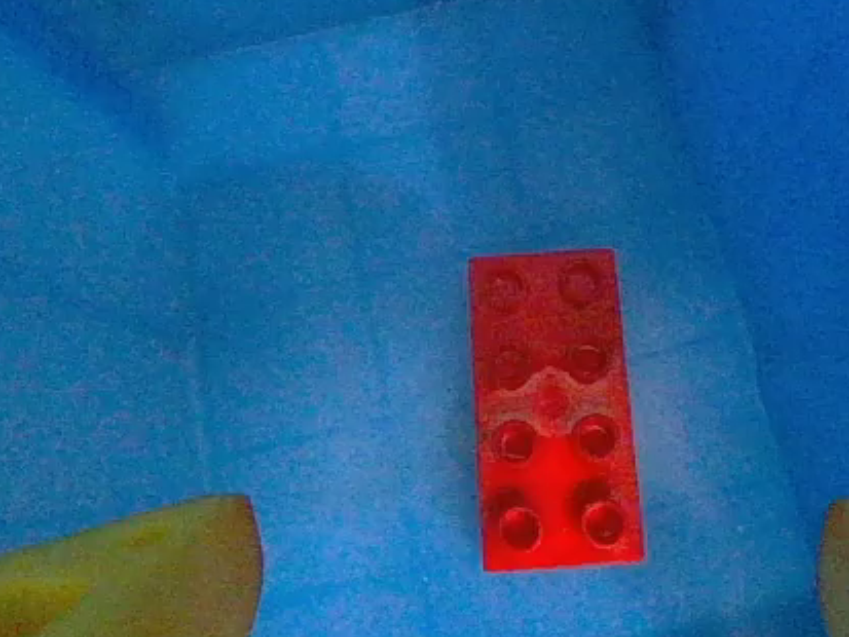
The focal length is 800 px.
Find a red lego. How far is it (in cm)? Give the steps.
Location: (558, 475)
Endpoints: (543, 255), (564, 565)
Apparent span = sqrt((564 - 543)**2 + (565 - 255)**2) = 311 px
True span ~ 6.0 cm
Depth = focal length * true span / apparent span = 800 * 6.0 / 311 = 15.4 cm
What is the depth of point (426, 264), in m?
0.191
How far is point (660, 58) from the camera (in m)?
0.197
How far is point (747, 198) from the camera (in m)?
0.160
